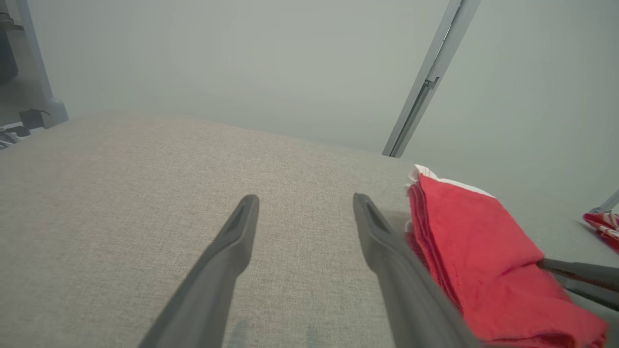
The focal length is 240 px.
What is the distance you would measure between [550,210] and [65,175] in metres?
0.718

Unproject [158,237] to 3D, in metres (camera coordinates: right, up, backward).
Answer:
(-0.123, -0.042, -0.191)

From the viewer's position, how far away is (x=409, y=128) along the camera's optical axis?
74.3 cm

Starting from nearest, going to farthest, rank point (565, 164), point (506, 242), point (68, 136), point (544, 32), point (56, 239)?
point (56, 239), point (506, 242), point (68, 136), point (544, 32), point (565, 164)

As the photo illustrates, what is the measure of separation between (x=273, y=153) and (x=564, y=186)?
1165 mm

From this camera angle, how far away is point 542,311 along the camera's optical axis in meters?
0.173

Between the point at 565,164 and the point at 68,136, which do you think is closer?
the point at 68,136

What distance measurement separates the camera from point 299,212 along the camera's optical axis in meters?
0.249

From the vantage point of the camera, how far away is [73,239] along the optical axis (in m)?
0.175

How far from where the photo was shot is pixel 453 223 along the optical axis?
209 millimetres

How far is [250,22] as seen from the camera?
0.553 m

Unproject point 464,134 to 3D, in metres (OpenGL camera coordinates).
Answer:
(0.497, 0.166, -0.752)

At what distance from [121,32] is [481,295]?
818 millimetres

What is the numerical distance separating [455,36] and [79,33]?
0.928 meters

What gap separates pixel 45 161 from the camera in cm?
24.1

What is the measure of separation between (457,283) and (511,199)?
0.354 m

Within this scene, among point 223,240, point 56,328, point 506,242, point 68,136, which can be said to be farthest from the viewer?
point 68,136

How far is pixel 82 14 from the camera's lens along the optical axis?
0.510 metres

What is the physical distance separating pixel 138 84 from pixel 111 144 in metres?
0.436

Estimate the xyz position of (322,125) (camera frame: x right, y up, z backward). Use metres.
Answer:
(0.040, 0.179, -0.711)

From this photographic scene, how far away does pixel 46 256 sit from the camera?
0.160m

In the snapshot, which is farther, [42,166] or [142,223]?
[42,166]

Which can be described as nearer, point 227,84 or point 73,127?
point 73,127
